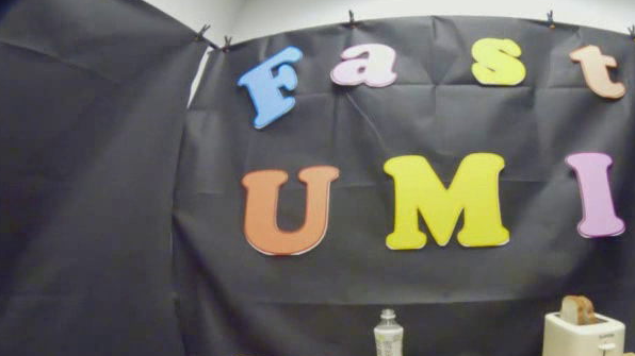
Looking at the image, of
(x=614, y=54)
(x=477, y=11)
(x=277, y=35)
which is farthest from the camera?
(x=277, y=35)

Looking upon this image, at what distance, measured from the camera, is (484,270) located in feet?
2.716

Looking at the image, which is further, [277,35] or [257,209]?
[277,35]

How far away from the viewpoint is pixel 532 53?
1.002m

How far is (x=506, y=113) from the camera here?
962 mm

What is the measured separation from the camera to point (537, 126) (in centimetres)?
91.3

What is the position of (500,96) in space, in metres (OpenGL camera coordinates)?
(0.560, 0.337, -0.984)

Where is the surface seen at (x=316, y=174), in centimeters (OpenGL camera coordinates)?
(-0.2, 1.2, -109.4)

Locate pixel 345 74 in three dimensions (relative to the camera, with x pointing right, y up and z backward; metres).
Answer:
(0.071, 0.430, -1.194)

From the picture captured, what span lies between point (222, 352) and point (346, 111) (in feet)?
3.319

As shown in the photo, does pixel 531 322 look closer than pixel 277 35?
Yes

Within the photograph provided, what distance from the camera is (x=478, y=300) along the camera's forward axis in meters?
0.802

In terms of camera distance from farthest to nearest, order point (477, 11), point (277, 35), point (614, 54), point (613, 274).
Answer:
1. point (277, 35)
2. point (477, 11)
3. point (614, 54)
4. point (613, 274)

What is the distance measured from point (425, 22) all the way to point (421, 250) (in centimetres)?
99.6

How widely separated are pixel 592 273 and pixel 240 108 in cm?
136.9

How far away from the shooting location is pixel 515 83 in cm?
98.5

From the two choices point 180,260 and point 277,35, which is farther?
point 277,35

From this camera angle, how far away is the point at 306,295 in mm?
971

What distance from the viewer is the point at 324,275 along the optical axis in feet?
3.203

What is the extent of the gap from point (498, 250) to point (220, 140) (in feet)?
3.332

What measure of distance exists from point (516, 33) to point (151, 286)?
5.327 ft

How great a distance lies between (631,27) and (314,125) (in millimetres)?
1436

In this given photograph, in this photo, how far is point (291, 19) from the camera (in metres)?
1.443
